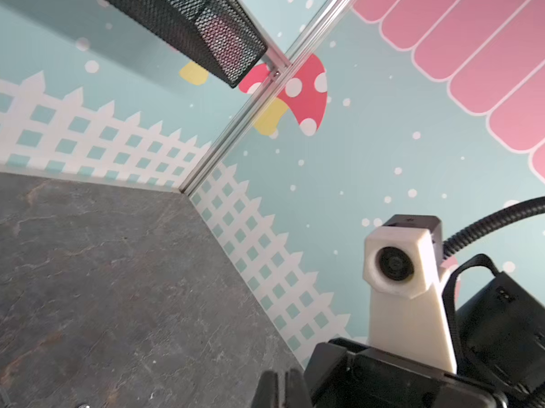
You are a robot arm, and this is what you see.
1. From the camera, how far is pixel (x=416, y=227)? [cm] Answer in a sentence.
In this image, the depth of pixel (x=416, y=227) is roughly 16.6 cm.
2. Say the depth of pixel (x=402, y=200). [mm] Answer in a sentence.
Along the camera's viewing axis, pixel (x=402, y=200) is 678 mm out.
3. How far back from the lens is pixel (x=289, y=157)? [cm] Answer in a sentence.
From the viewpoint of this photo, pixel (x=289, y=157) is 80.2 cm away.
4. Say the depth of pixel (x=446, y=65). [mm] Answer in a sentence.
The camera is separated from pixel (x=446, y=65) by 655 mm.
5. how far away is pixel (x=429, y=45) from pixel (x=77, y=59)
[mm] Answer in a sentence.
As the crow flies, pixel (x=77, y=59) to pixel (x=429, y=45) is 687 mm.
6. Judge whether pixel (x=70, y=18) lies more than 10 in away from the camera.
Yes
